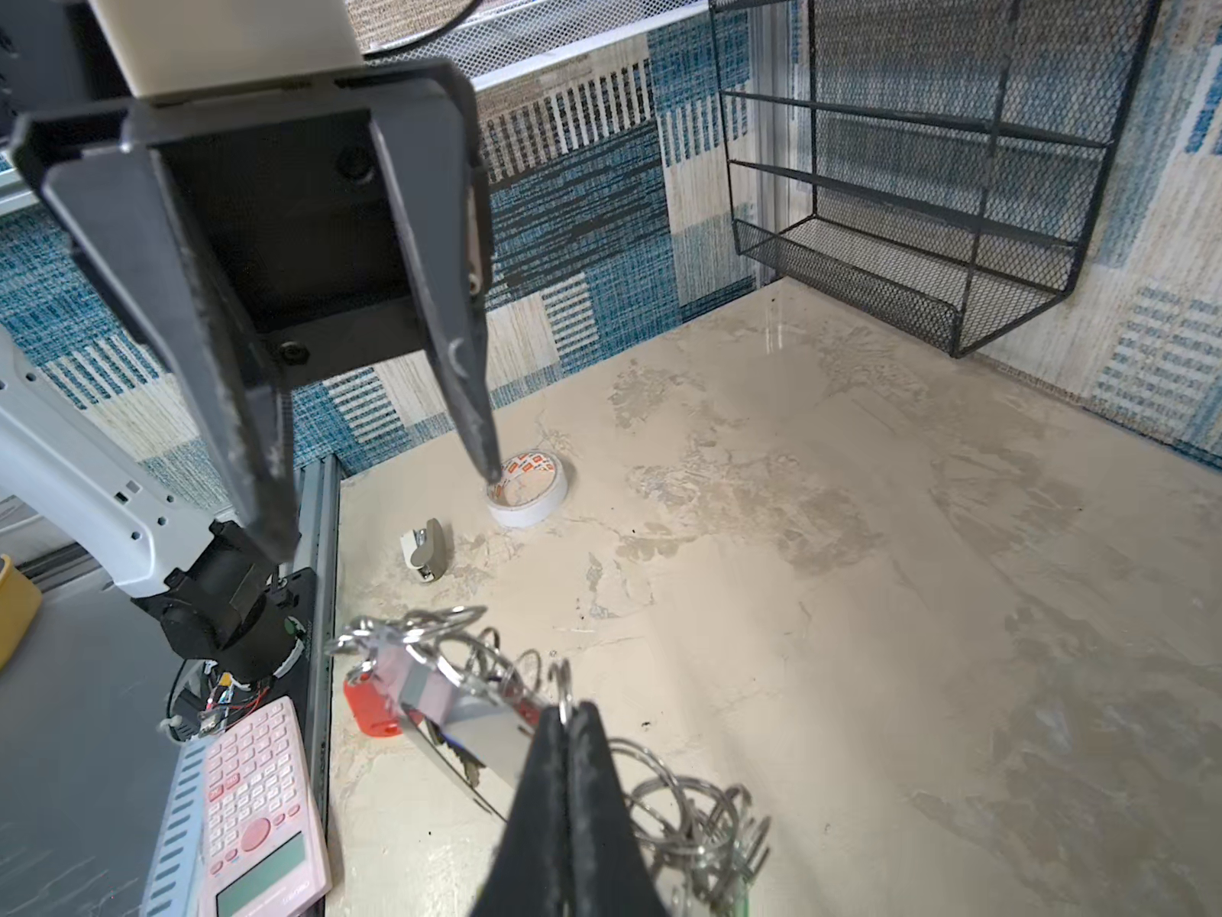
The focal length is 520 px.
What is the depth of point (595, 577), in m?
0.473
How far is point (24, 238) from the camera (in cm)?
53.3
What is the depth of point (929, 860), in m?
0.278
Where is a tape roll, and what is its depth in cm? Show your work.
Location: (531, 491)
Edge pixels: (488, 507), (564, 470)
Apparent size = √((564 − 488)² + (507 − 470)²) = 85 px
Real size ≈ 8.8 cm
Distance = focal length × real size ÷ apparent size = 520 × 8.8 ÷ 85 = 53.8 cm
